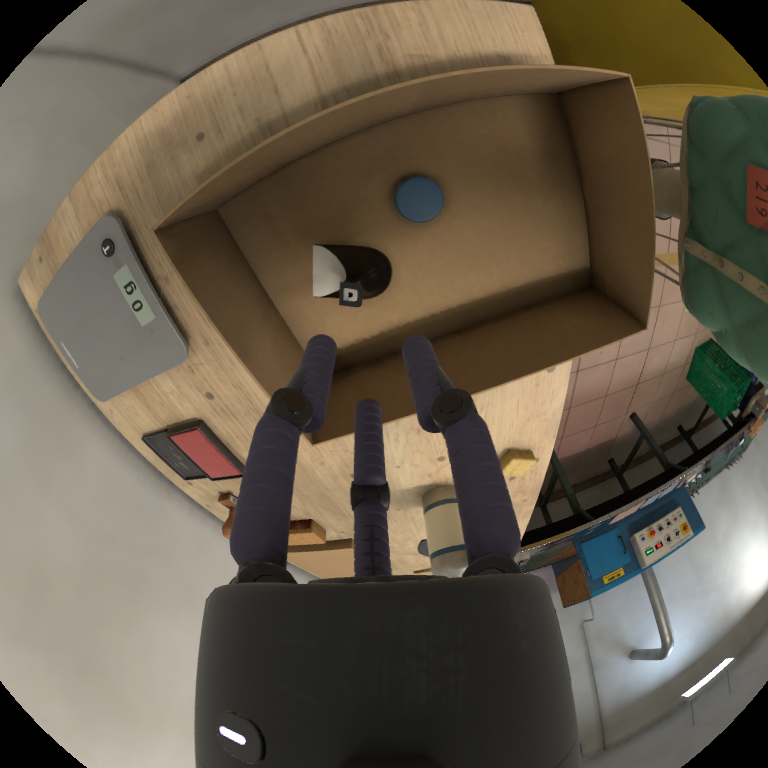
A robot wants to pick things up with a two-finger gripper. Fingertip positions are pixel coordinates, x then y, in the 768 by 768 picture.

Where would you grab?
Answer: [[406, 233], [428, 164]]

